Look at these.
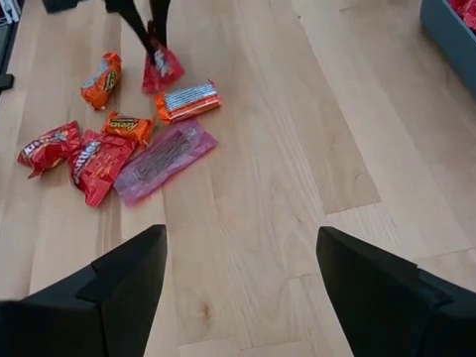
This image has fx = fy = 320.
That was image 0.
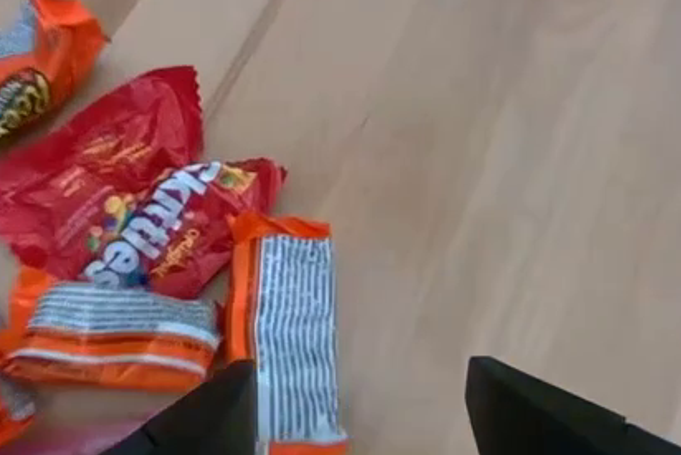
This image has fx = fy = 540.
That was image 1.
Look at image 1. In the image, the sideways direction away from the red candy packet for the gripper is right.
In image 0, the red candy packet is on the left.
